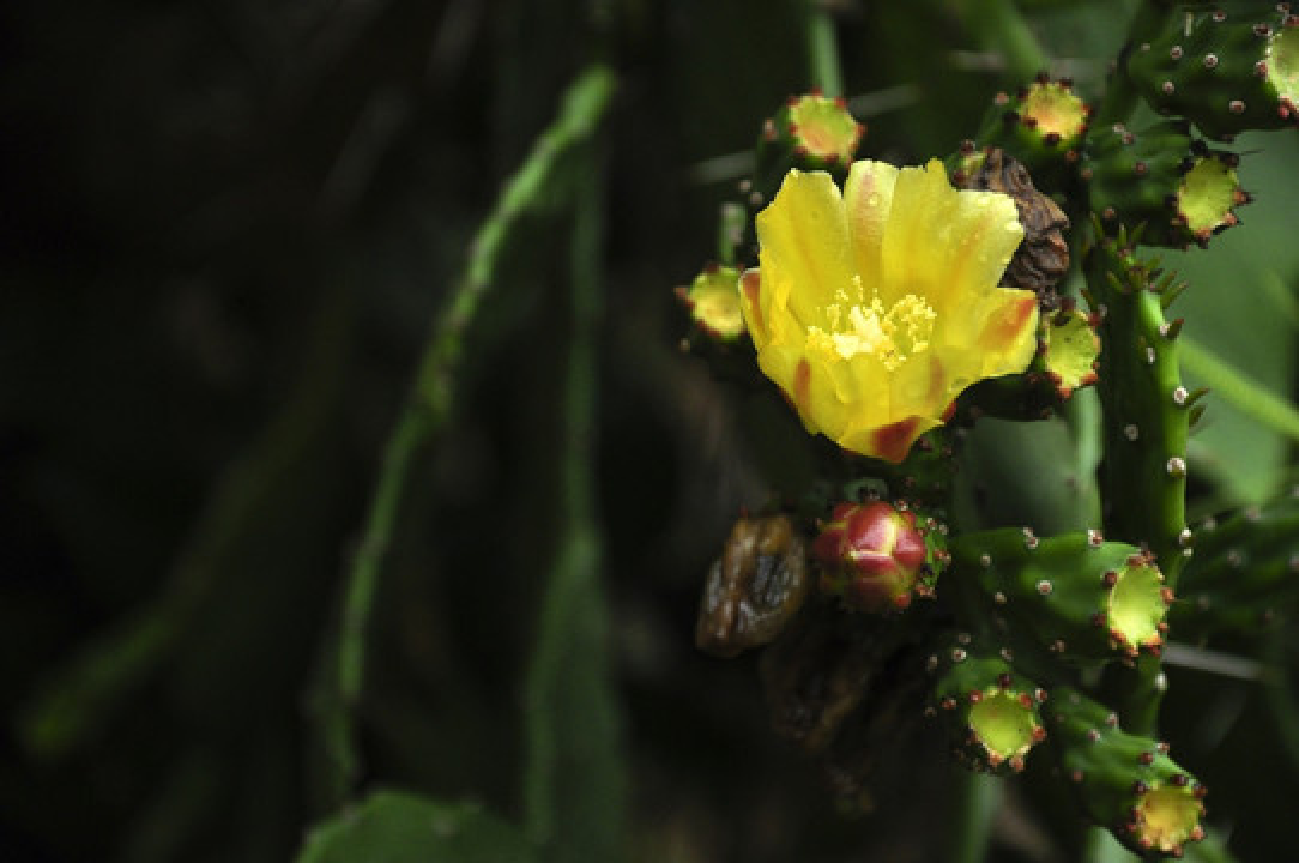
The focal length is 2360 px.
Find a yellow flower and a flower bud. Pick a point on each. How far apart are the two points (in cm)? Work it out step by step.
Yellow flower: pixel (885, 300), depth ~ 50.1 cm
Flower bud: pixel (875, 557), depth ~ 47.9 cm
Difference across the image ~ 5.4 cm
Depth difference = 50.1 - 47.9 = 2.2 cm
Distance = sqrt(difference across the image**2 + depth difference**2) = sqrt(5.4**2 + 2.2**2) = 5.8 cm
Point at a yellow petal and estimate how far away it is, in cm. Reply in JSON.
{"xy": [806, 245], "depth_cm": 49.2}
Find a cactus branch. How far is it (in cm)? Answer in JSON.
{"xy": [442, 382], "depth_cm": 65.9}
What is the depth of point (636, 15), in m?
0.756
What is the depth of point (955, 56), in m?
0.652
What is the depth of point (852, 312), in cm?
49.6
